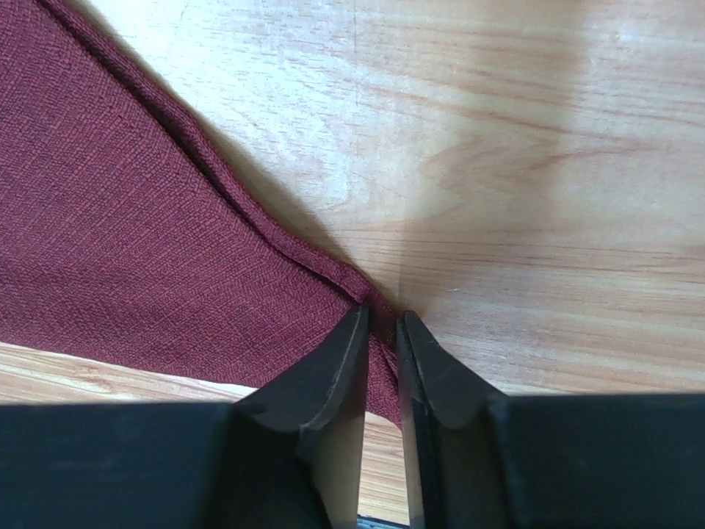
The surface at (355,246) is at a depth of 0.140 m.
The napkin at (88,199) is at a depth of 0.156 m.
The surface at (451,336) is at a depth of 0.150 m.
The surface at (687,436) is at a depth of 0.031 m.
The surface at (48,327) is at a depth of 0.196 m.
